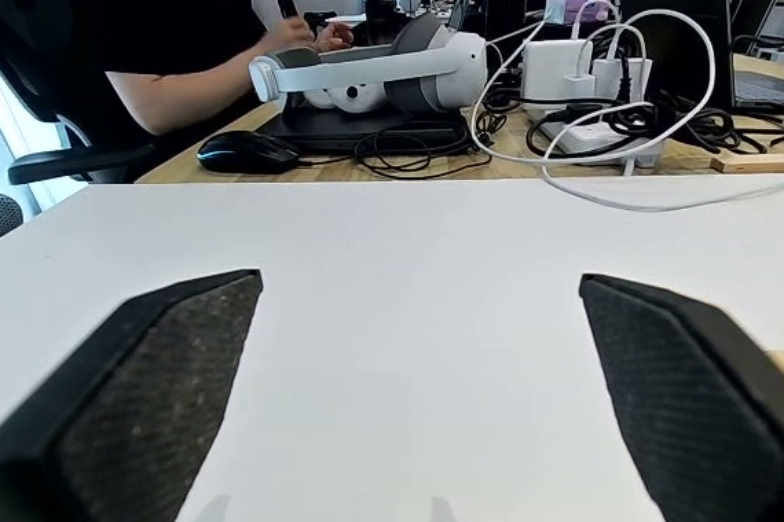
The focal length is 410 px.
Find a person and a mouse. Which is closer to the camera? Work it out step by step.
Person: pixel (135, 26), depth ≈ 74.2 cm
Mouse: pixel (249, 150), depth ≈ 46.7 cm
Compare the depths: 46.7 < 74.2
Closer: mouse
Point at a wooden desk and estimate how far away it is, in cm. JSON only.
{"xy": [505, 165], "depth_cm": 46.3}
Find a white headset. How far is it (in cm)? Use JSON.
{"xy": [376, 73], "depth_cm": 50.5}
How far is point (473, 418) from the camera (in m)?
0.183
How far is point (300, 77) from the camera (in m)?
0.533
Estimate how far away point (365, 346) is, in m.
0.223
